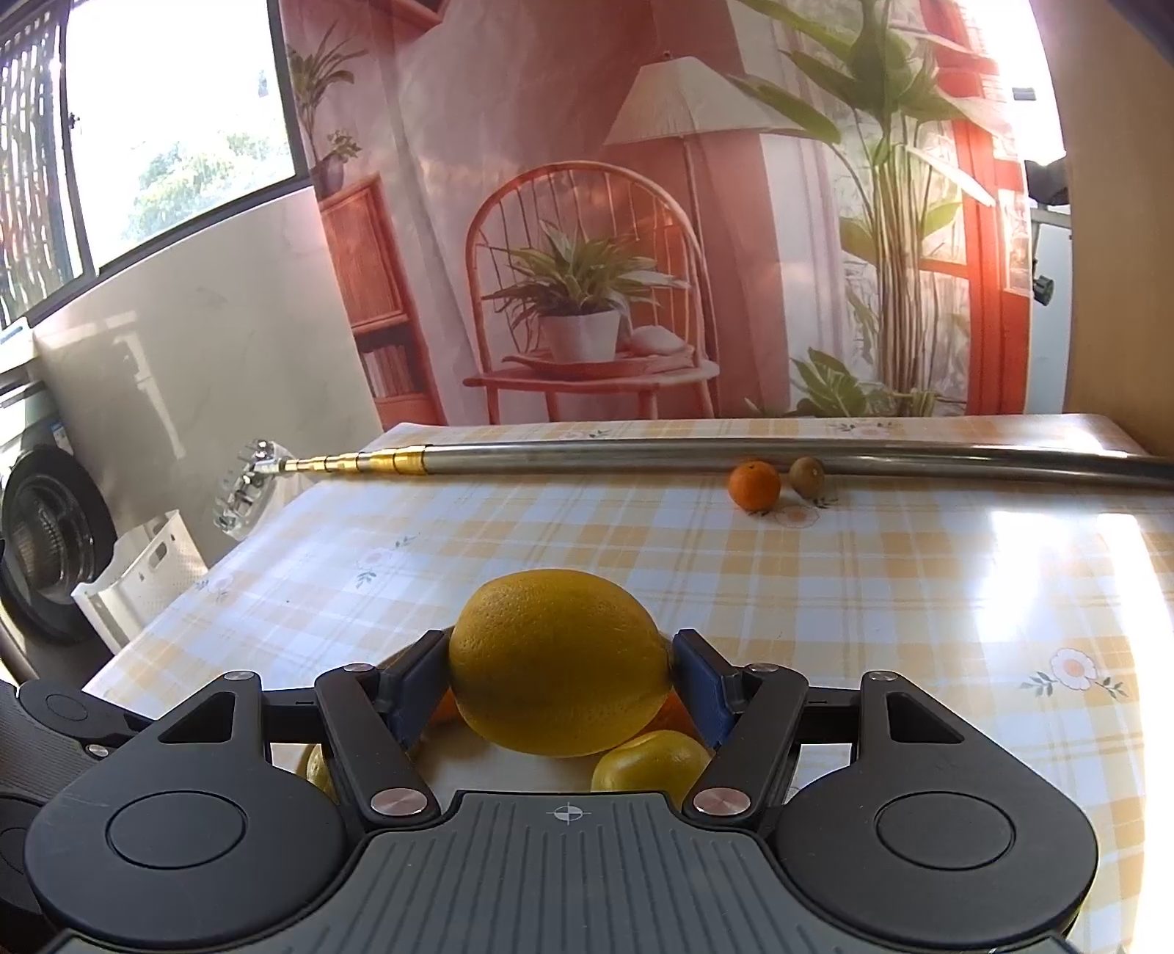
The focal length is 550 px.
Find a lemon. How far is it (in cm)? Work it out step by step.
Position in the image: (556, 657)
Opposite edges: (450, 663), (668, 663)
Size in the image = 668 − 450 = 218 px
True size ≈ 5.2 cm
Distance = focal length × true size ÷ size in the image = 550 × 5.2 ÷ 218 = 13.1 cm
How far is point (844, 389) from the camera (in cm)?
72.5
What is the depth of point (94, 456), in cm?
111.8
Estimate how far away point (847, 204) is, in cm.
58.2
